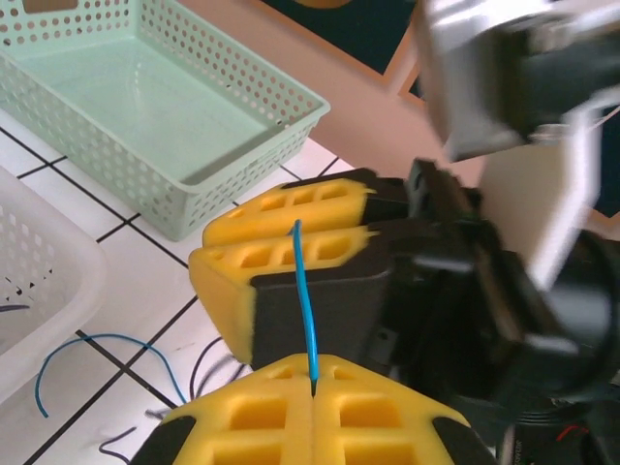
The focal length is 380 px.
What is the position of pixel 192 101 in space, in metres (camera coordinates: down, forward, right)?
(-0.179, 0.513, -0.156)

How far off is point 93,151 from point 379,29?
0.380 metres

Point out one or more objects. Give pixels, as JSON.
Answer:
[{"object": "thin blue wire", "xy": [305, 301]}]

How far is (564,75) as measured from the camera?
0.077 metres

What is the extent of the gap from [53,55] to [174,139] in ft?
0.614

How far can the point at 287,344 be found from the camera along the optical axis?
4.56 inches

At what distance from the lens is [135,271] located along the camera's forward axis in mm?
331

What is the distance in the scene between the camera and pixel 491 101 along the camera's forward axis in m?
0.087

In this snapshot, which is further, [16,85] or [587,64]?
[16,85]

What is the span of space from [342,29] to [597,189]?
0.390 meters

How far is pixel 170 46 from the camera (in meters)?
0.543

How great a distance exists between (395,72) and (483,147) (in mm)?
472

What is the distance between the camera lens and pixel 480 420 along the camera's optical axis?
9.5cm

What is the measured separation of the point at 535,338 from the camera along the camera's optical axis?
0.269ft

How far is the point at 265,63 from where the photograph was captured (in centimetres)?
49.0

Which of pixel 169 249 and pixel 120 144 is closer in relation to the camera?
pixel 120 144

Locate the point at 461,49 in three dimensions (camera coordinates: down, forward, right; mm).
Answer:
(-41, 84, 34)

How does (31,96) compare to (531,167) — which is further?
(31,96)
